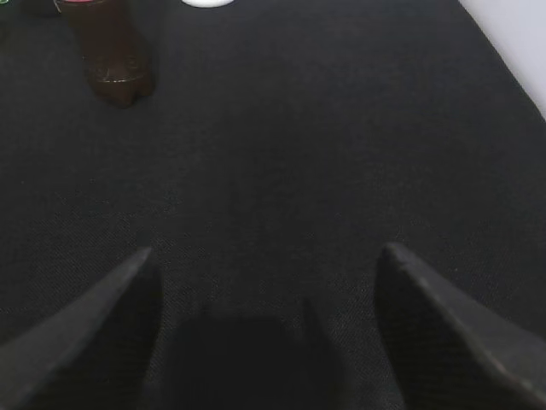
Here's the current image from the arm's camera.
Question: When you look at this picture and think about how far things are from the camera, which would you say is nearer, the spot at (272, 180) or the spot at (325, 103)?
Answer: the spot at (272, 180)

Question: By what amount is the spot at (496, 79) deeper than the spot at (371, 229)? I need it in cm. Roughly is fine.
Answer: 10 centimetres

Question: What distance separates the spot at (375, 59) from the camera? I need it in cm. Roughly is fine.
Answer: 41 centimetres

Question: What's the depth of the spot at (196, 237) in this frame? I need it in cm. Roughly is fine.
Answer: 29 centimetres

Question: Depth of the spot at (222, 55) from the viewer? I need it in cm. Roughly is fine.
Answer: 41 centimetres

